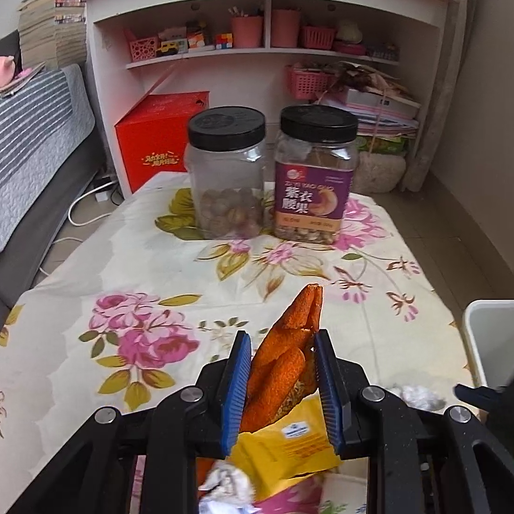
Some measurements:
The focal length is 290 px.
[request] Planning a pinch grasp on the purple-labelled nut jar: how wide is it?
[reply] About 9.1 centimeters.
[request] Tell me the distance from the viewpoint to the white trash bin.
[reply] About 37.2 centimeters.
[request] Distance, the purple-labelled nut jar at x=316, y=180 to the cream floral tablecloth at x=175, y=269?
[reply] About 20.7 centimeters.
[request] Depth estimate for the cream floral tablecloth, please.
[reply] About 35.4 centimeters.
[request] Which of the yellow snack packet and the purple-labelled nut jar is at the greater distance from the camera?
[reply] The purple-labelled nut jar.
